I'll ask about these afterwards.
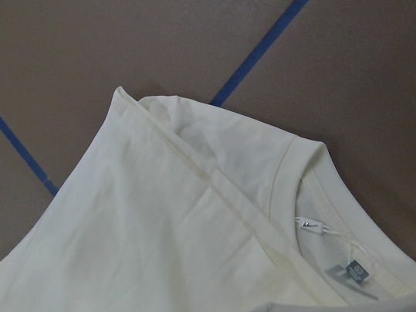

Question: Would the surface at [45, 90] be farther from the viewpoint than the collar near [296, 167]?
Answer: yes

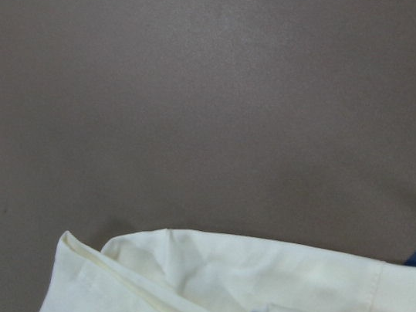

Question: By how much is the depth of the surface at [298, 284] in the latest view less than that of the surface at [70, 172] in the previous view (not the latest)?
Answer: 18.8 cm

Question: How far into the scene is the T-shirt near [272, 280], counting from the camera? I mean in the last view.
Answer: 18.5 cm

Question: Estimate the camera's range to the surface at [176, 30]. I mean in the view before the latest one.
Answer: 33.1 cm

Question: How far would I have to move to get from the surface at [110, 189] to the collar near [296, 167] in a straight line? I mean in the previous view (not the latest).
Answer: 17.8 cm

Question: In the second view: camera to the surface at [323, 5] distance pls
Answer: 20.1 cm

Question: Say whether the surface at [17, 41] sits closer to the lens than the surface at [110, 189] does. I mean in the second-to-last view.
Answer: no

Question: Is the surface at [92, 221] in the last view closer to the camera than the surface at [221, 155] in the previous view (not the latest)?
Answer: yes

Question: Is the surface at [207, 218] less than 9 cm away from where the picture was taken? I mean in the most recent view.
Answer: no

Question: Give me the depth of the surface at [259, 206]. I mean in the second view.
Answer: 19.8 cm

